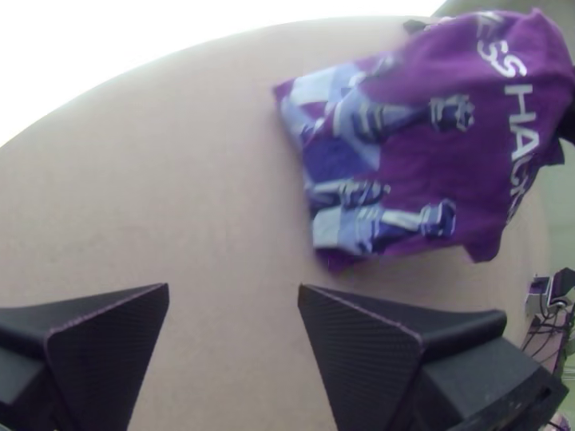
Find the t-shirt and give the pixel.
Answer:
(426, 144)

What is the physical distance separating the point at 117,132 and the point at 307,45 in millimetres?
246

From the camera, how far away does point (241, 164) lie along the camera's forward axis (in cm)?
24.0

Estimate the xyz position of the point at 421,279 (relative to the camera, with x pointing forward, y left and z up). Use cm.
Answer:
(29.3, -16.1, -7.3)

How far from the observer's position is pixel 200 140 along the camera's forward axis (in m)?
0.23

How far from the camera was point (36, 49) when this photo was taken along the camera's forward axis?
17.9 cm

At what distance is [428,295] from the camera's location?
29.5 centimetres

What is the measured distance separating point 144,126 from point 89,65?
0.363 feet

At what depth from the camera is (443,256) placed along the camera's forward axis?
0.31 metres

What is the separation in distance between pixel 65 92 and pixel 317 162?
0.848 feet

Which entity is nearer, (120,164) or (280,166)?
(120,164)

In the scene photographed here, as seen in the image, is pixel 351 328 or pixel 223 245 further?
pixel 223 245

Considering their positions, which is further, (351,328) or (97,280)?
(97,280)

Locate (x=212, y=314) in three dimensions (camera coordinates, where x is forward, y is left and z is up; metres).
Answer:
(0.209, 0.059, -0.081)

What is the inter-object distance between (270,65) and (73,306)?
11.50 inches

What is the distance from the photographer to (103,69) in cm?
20.7

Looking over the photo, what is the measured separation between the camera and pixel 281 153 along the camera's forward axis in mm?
255

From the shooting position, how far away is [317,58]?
0.979ft
